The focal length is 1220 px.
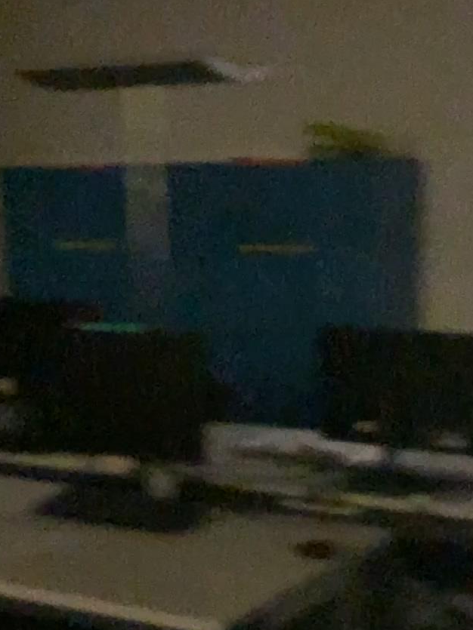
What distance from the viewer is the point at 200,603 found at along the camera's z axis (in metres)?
2.56

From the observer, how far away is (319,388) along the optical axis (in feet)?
11.8

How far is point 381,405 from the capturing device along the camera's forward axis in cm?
350

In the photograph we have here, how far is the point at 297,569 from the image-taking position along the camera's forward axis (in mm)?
2778

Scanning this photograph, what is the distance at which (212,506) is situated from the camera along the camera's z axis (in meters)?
3.34

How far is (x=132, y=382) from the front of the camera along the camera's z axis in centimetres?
325

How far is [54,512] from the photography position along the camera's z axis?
128 inches
